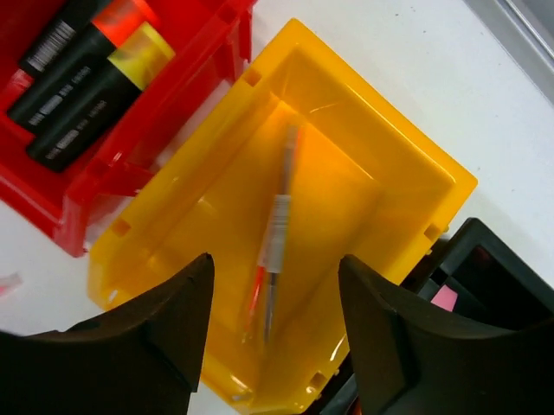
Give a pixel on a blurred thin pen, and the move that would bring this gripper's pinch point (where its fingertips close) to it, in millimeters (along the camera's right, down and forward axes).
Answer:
(277, 229), offset (-1, -10, 71)

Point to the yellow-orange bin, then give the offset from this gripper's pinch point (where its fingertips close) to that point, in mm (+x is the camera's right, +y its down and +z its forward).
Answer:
(407, 164), offset (68, -46, 31)

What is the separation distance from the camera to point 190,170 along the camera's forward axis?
0.153m

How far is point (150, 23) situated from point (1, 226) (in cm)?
15.7

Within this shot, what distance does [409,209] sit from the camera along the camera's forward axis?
0.623ft

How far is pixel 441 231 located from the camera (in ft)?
0.535

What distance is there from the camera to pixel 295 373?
0.554 feet

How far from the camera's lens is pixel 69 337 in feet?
0.206

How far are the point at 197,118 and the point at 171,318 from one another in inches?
6.39

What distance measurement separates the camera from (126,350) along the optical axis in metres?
0.063

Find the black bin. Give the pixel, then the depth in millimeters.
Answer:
(493, 268), 175 millimeters

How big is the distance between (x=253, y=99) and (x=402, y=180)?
0.100 meters

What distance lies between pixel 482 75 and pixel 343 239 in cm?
15.9

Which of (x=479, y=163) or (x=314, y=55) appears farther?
(x=479, y=163)

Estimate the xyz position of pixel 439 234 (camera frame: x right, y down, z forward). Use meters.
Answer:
(0.075, 0.011, 0.163)

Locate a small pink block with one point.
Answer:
(443, 298)

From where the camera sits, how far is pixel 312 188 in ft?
0.756

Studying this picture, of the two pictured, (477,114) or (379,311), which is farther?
(477,114)

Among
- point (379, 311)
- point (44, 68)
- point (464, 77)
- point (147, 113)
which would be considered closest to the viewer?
point (379, 311)

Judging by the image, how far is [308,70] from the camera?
168 mm

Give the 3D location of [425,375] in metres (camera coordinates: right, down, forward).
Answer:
(0.026, 0.030, 0.063)
